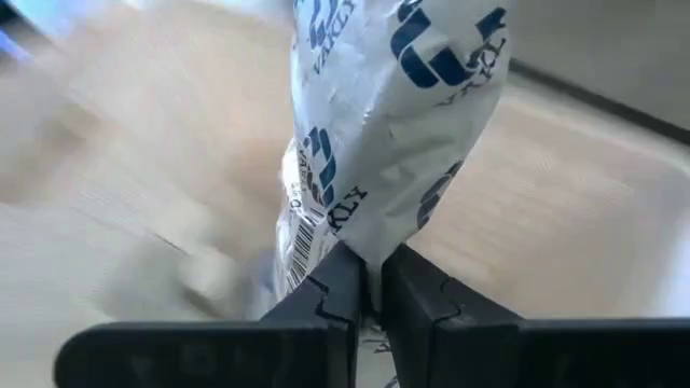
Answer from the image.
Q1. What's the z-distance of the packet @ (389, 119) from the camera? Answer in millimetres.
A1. Roughly 75 millimetres from the viewpoint.

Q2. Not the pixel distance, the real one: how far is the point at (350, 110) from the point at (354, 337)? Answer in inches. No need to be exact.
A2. Best guess: 2 inches.

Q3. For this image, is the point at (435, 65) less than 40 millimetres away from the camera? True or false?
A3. false

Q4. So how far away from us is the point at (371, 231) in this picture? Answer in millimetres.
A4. About 83 millimetres from the camera.

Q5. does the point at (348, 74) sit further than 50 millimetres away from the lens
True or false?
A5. true

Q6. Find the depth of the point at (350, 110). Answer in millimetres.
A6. The point at (350, 110) sits about 80 millimetres away.

